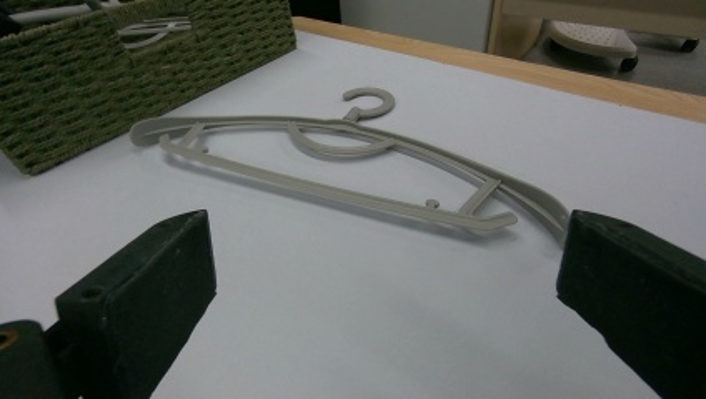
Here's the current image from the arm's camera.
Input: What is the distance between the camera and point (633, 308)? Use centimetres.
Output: About 7.3 cm.
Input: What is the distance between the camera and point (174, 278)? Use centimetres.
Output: About 7.4 cm.
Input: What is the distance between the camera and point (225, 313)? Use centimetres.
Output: About 23.7 cm.
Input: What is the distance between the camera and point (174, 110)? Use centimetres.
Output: About 44.4 cm.
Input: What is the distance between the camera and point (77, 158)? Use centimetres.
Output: About 39.0 cm.
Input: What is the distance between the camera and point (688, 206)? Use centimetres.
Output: About 26.1 cm.
